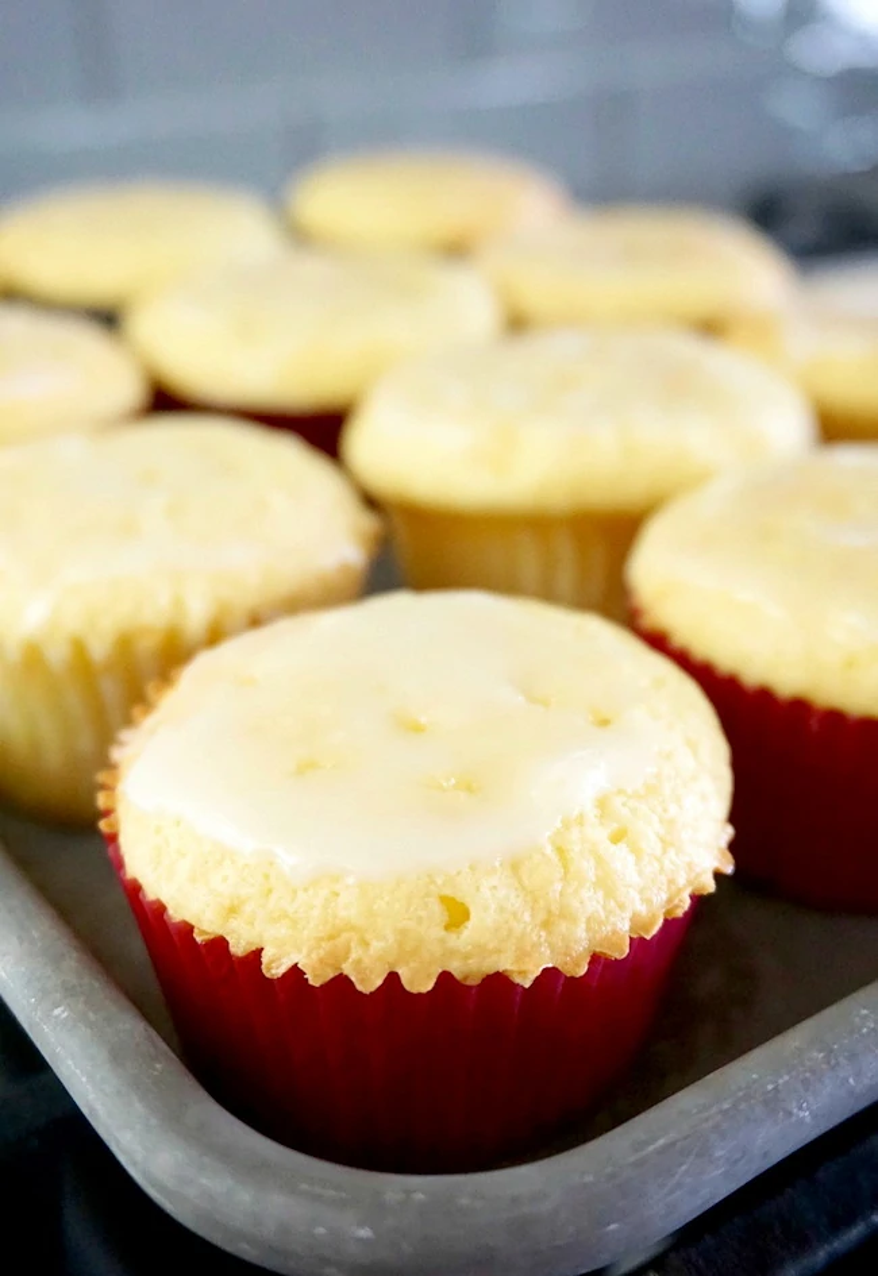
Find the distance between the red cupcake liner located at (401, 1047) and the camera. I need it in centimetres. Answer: 21.2
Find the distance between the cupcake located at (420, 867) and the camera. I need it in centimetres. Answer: 20.6
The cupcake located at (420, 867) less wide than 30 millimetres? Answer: nope
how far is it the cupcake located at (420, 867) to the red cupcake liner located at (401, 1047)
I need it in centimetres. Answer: 2.1
